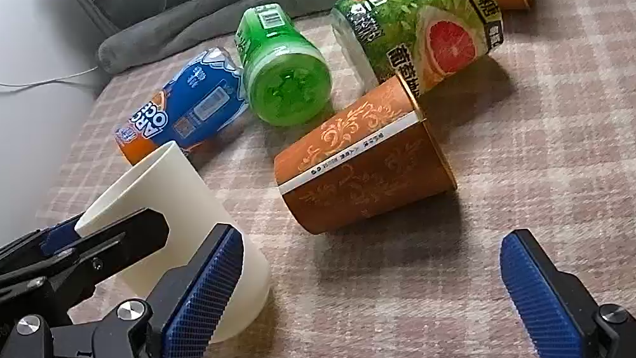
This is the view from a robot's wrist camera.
If I poke the right side of the orange patterned cup near 374,158, as seen in the image, does it move closer to the plain white cup near 166,184?
(A) no
(B) yes
(B)
Panning a tight window horizontally from the orange patterned cup near 374,158 toward the plain white cup near 166,184: is that a pan to the right or left?
(A) right
(B) left
(B)
